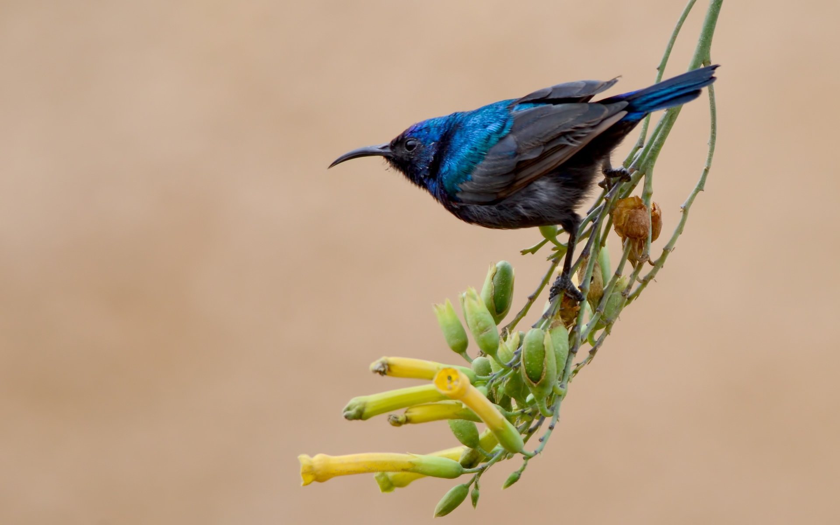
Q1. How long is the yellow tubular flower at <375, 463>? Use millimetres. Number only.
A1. 38

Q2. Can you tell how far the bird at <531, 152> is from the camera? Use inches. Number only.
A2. 13.3

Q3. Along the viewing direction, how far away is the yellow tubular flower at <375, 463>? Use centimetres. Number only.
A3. 26.6

